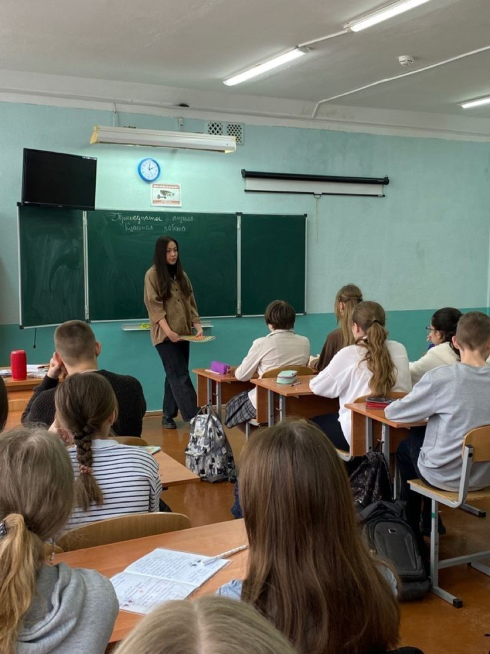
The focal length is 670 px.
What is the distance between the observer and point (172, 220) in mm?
6695

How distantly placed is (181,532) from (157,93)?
5.34 m

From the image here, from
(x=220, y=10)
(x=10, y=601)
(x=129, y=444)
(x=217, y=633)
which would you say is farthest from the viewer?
(x=220, y=10)

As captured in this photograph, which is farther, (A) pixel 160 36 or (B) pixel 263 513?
(A) pixel 160 36

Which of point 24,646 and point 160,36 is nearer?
point 24,646

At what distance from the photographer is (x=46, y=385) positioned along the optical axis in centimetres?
345

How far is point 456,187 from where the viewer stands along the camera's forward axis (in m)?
8.08

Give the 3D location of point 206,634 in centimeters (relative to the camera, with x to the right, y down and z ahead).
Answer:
(-3, 23, 51)

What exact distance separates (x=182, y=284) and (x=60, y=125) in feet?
6.06

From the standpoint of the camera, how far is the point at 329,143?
7.38 meters

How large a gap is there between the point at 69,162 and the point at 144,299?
1.39m

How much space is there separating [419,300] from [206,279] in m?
2.73

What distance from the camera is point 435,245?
8.05 meters

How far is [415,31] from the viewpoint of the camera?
4898mm

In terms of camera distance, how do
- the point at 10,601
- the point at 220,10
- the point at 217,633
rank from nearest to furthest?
the point at 217,633
the point at 10,601
the point at 220,10

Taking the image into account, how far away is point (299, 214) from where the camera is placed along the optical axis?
24.0 feet

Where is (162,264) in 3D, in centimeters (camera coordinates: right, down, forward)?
(-73, -55, 591)

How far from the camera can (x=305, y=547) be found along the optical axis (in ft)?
4.32

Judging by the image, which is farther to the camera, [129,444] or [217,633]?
[129,444]

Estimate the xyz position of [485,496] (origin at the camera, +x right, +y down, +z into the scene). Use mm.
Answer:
(1100, 773, 3062)

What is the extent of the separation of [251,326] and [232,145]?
190 cm

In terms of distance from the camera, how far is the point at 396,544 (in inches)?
120

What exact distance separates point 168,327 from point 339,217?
105 inches
